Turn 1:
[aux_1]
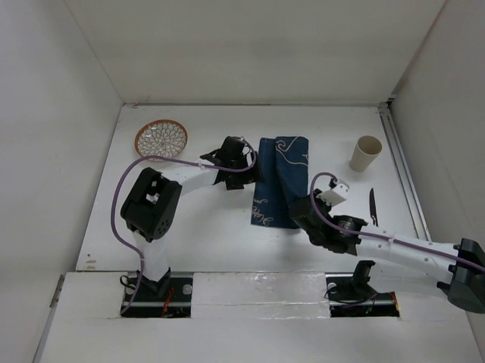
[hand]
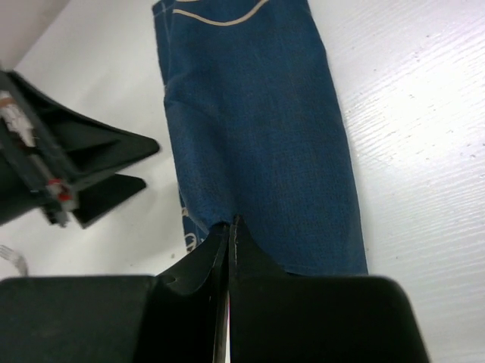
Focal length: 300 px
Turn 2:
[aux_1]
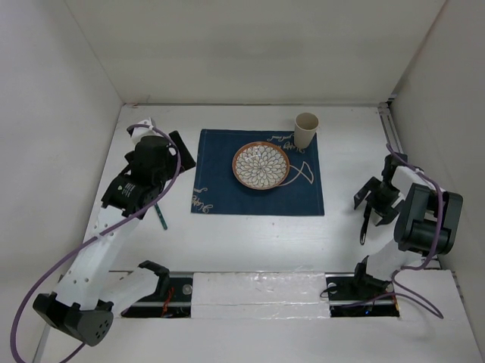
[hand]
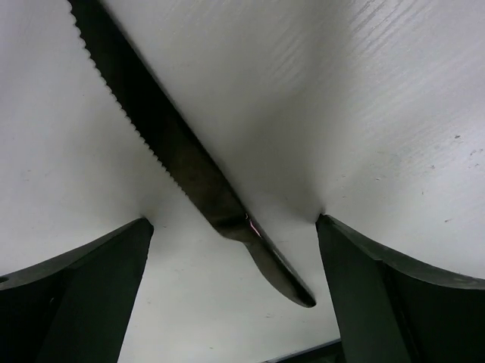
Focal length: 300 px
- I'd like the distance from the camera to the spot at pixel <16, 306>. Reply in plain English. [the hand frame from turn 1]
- The spot at pixel <16, 306> sits about 32 millimeters away.
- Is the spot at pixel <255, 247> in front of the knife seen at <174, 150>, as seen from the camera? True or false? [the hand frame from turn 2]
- False
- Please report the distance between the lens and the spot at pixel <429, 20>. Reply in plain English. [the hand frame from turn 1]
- Somewhere near 222 millimeters.
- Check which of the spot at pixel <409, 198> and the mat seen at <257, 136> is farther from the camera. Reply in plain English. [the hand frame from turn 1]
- The mat seen at <257, 136> is more distant.
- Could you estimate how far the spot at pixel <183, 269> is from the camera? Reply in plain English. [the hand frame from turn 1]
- 82 millimeters.
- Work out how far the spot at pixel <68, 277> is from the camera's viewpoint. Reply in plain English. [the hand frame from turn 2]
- Its depth is about 80 millimeters.
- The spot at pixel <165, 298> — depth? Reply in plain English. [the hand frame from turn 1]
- I'd estimate 38 millimeters.
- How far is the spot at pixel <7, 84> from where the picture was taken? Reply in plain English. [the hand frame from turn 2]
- Maybe 99 millimeters.
